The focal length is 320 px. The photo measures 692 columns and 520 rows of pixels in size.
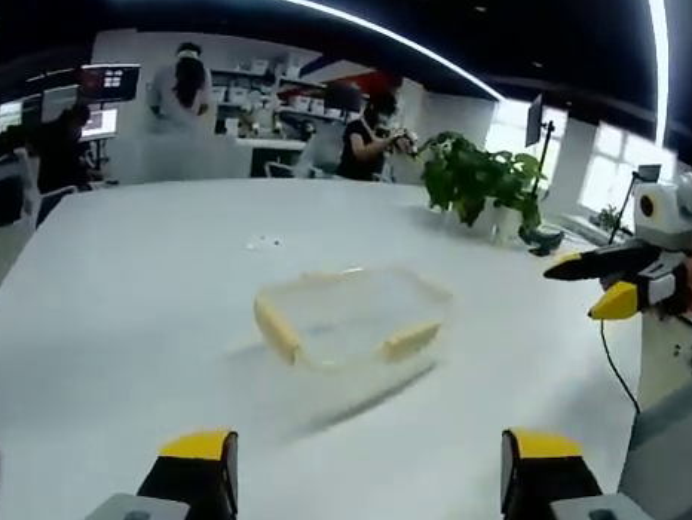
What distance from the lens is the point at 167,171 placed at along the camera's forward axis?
89.1 centimetres

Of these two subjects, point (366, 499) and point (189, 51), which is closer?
point (366, 499)

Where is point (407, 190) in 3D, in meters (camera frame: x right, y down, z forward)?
(0.263, -0.305, 1.341)

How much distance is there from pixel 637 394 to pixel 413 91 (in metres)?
6.512

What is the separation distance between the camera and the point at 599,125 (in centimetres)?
375.2

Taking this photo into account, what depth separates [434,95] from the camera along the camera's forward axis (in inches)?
233.92

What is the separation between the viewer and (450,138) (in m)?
0.859

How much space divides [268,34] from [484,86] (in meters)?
3.868

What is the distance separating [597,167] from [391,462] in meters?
5.877

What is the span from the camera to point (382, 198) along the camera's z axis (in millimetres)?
1074

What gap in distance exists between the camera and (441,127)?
596.0cm

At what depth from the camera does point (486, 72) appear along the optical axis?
14.110 feet

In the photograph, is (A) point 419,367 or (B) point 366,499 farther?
(A) point 419,367

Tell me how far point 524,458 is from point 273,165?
3.358 meters

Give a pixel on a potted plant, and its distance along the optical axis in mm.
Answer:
(483, 180), 726 mm

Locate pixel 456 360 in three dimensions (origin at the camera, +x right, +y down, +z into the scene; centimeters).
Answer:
(12.0, 10.9, 31.8)

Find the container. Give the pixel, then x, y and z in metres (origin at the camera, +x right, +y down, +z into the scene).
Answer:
[351,312], at (0.006, 0.063, 0.377)

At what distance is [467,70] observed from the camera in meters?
4.453

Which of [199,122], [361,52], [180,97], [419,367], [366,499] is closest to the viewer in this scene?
[366,499]

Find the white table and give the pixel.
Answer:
(97, 312)
